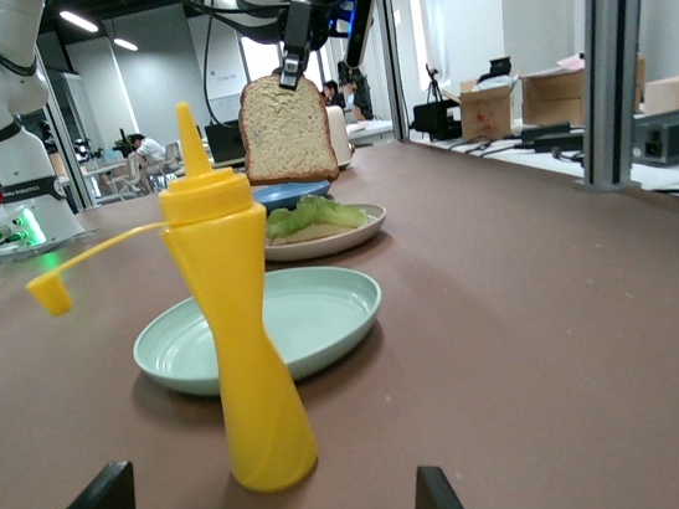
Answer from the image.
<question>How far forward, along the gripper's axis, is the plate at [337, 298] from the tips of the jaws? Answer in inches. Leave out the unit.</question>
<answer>10.3</answer>
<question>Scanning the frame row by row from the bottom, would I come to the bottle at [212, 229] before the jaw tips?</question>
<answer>no</answer>
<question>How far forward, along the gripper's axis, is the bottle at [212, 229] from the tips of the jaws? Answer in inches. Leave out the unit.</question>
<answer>1.2</answer>
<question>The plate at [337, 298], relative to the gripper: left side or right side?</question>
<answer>right</answer>
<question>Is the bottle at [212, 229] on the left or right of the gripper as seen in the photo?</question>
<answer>left</answer>
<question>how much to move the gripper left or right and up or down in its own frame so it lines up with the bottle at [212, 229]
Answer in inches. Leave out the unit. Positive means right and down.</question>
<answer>(-1.0, -3.3)</answer>
